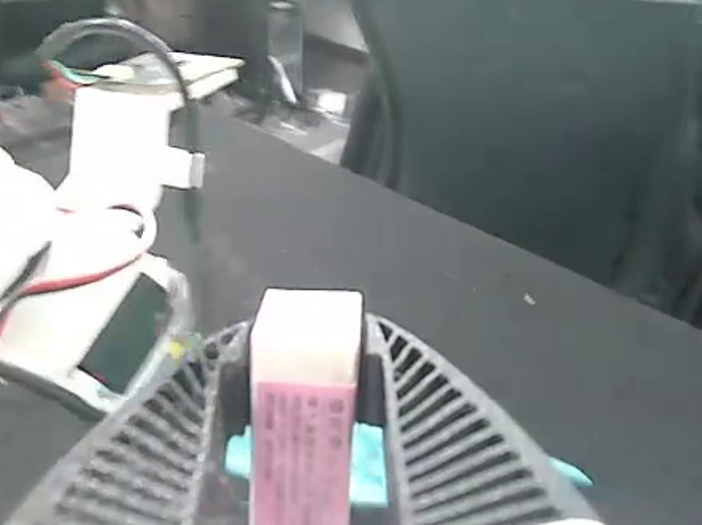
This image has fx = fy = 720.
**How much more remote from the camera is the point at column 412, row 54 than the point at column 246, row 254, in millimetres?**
around 274 millimetres

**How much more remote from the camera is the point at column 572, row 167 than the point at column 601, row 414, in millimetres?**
around 356 millimetres

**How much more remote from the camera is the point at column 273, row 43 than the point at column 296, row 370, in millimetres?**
around 2228 millimetres

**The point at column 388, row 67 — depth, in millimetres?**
around 876 millimetres

